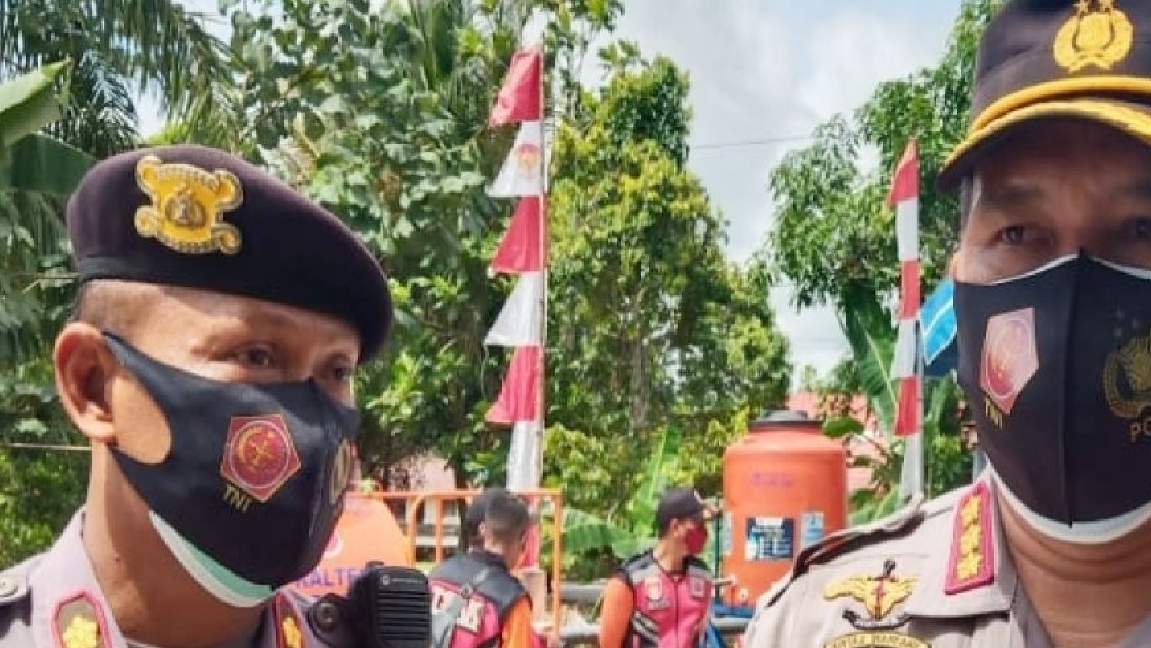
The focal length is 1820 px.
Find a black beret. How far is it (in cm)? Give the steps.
Pixel: (224, 234)
Edges: (77, 187), (386, 286)
Size in pixels = √((386 - 77)² + (286 - 187)²) = 324 px
True size ≈ 18.0 cm
Depth = focal length × true size / size in pixels = 1820 × 18.0 / 324 = 101.1 cm
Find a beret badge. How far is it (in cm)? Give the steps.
Pixel: (187, 207)
Edges: (133, 170), (239, 235)
Size in pixels = √((239 - 133)² + (235 - 170)²) = 124 px
True size ≈ 6.9 cm
Depth = focal length × true size / size in pixels = 1820 × 6.9 / 124 = 101.3 cm
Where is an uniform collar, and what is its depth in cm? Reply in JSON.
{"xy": [103, 647], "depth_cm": 98.3}
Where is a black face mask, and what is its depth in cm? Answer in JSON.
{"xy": [1098, 382], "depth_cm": 89.4}
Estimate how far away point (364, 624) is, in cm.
109.6
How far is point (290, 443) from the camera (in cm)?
101.3
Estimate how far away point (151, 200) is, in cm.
100.4
